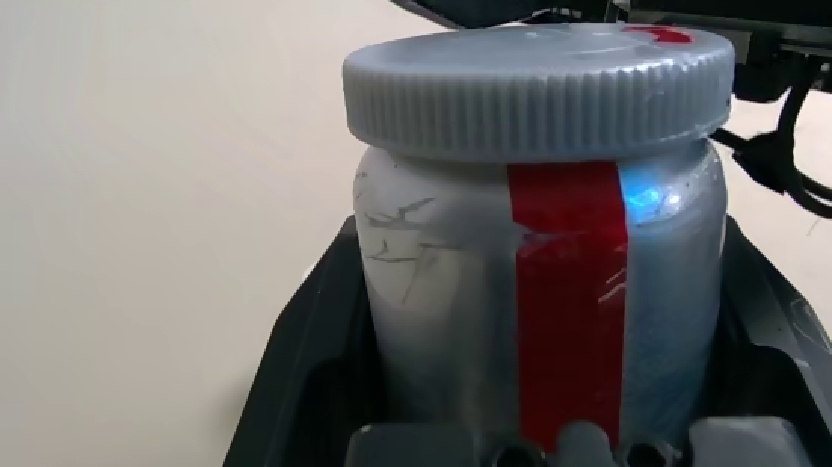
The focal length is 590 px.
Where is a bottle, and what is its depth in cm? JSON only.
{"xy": [544, 262], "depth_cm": 6.8}
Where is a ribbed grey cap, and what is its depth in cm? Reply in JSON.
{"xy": [539, 94], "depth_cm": 6.7}
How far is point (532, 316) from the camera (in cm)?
7.1
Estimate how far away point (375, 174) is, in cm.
7.9
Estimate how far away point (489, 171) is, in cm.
7.0
